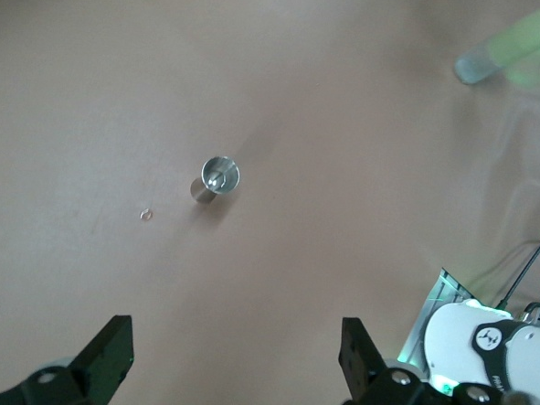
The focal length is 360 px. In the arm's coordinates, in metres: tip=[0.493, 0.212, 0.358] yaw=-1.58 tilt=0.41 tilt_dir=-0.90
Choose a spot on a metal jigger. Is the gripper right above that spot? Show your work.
Metal jigger: pixel (219, 172)
Spot straight below the gripper: (172, 274)
Gap right in the picture ≈ 0.048 m
Gap up in the picture ≈ 0.131 m
Picture right, in the arm's axes = (cos(yaw), sin(yaw)) = (cos(-1.58), sin(-1.58)) = (-0.009, -1.000)
Picture up, in the arm's axes = (-sin(yaw), cos(yaw)) = (1.000, -0.009)
Move = gap right * picture right + gap up * picture up = 0.048 * (-0.009, -1.000) + 0.131 * (1.000, -0.009) = (0.131, -0.049) m
New position = tip + move = (0.493, 0.212) + (0.131, -0.049) = (0.624, 0.163) m
Length of the move = sqrt(0.131^2 + (-0.049)^2) = 0.140 m
Lined up (within 0.02 m)? 0.140 >= 0.02, so no
